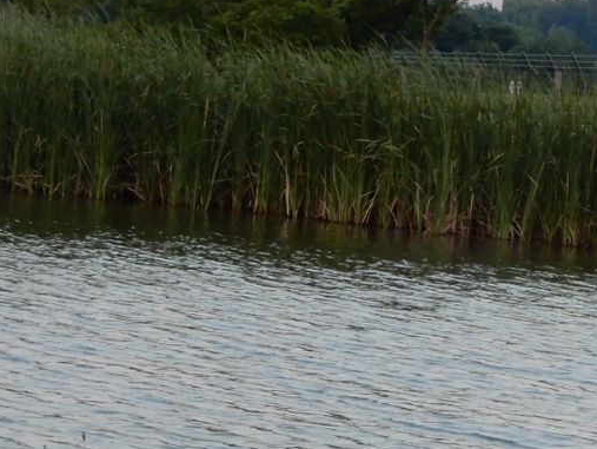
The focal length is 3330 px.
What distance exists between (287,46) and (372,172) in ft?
15.2

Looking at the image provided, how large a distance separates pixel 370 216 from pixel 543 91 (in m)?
3.97

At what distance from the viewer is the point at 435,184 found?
5371 cm

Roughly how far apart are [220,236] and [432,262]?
3514 millimetres

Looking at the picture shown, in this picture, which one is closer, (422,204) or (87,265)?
(87,265)

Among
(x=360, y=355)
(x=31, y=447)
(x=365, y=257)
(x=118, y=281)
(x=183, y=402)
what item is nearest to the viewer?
(x=31, y=447)

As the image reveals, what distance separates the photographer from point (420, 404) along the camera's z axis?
92.4 feet

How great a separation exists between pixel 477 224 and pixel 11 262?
1535 cm

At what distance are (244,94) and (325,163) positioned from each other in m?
1.78

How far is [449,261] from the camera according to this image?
48759 millimetres

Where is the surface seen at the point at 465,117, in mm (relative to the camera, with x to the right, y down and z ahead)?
(2663, -1709, 53055)

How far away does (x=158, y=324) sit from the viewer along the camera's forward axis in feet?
112

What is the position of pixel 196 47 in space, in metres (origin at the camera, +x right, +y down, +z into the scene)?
(-1.77, -3.06, 57.91)

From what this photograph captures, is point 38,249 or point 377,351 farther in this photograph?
point 38,249

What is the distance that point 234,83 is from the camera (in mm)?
55336

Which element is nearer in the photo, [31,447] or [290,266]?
[31,447]

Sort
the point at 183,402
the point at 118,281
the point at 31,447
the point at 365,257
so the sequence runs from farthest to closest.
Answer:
the point at 365,257 → the point at 118,281 → the point at 183,402 → the point at 31,447

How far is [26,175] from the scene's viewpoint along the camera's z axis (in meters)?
54.8

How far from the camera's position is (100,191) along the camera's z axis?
5531 centimetres

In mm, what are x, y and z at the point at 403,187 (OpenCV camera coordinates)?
(1704, -595, 54204)

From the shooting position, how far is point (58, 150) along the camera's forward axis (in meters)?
55.0

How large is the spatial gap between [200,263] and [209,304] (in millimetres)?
6281

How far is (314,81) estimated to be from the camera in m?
54.8
